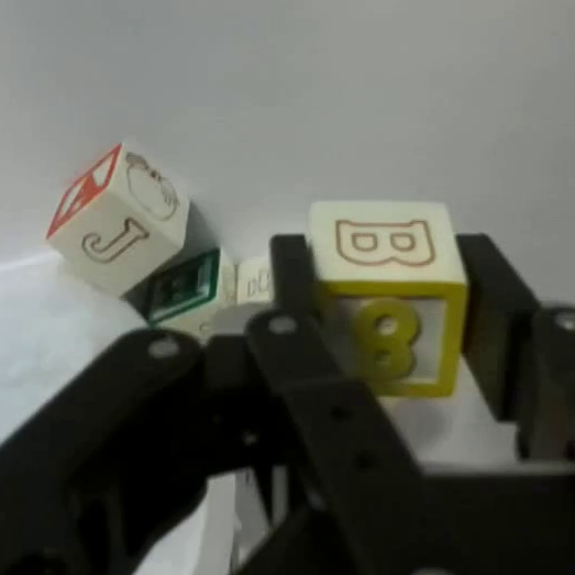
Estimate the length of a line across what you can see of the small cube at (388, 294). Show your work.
Real size ≈ 4.0 cm
Opposite edges: (388, 201), (388, 396)
Size in pixels = 396 − 201 = 195 px
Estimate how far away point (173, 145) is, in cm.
25.5
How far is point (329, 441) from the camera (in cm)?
9.2
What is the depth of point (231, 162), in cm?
25.8
